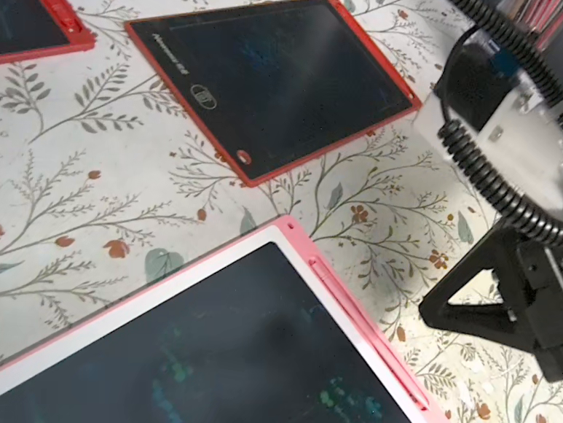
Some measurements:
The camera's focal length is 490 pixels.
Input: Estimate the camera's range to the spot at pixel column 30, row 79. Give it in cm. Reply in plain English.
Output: By my estimate, the spot at pixel column 30, row 79 is 34.3 cm from the camera.
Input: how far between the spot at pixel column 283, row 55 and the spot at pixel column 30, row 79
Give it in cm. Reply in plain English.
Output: The Euclidean distance from the spot at pixel column 283, row 55 to the spot at pixel column 30, row 79 measures 18.4 cm.
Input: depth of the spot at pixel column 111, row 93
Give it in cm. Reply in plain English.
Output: Along the camera's viewing axis, the spot at pixel column 111, row 93 is 35.9 cm out.
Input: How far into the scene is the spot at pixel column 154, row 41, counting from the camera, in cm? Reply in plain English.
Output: The distance between the lens and the spot at pixel column 154, row 41 is 39.3 cm.
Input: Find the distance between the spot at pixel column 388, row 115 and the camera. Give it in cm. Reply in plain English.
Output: The depth of the spot at pixel column 388, row 115 is 45.2 cm.
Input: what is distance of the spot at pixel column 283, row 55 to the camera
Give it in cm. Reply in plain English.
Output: Along the camera's viewing axis, the spot at pixel column 283, row 55 is 43.9 cm out.
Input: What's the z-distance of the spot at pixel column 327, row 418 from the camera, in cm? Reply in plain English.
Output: The distance from the camera to the spot at pixel column 327, row 418 comes out to 28.4 cm.
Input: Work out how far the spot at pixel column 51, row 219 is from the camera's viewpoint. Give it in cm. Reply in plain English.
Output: From the viewpoint of this photo, the spot at pixel column 51, row 219 is 30.2 cm away.
